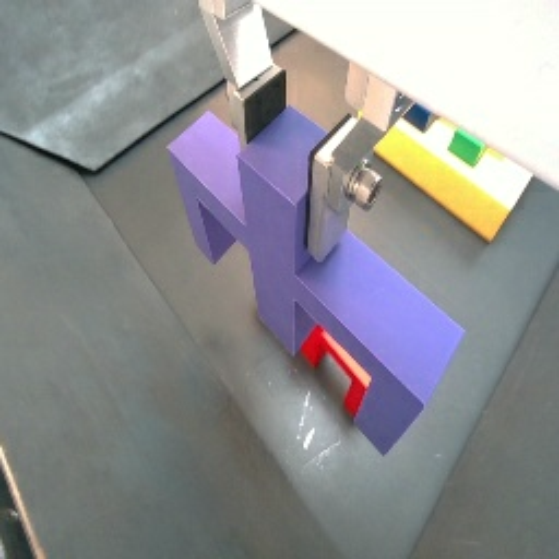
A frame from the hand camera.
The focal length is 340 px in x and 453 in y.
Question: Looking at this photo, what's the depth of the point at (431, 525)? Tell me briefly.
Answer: It's 31.5 cm away.

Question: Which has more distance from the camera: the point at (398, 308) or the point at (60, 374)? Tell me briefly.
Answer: It's the point at (60, 374).

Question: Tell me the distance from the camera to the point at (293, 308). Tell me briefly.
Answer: That's 17.0 cm.

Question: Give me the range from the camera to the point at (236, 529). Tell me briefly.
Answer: It's 26.7 cm away.

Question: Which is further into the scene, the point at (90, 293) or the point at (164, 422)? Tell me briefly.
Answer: The point at (90, 293).

